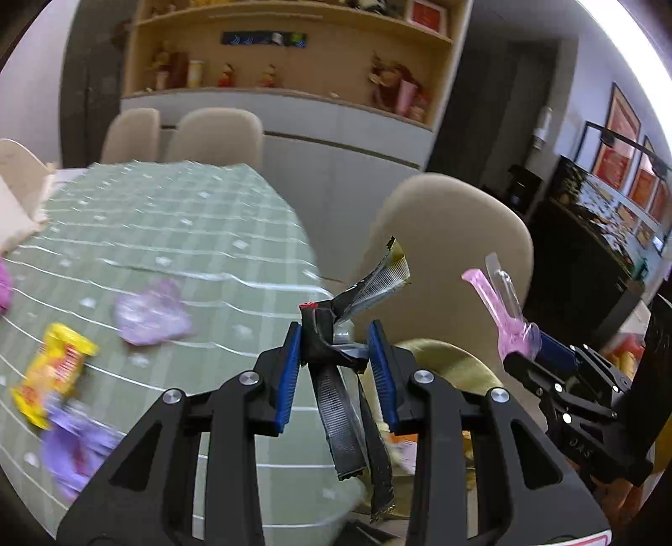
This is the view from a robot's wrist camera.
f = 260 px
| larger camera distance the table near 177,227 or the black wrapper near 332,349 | the table |
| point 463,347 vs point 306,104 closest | point 463,347 |
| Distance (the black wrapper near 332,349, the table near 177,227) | 34 cm |
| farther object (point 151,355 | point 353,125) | point 353,125 |
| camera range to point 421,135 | 101 cm |
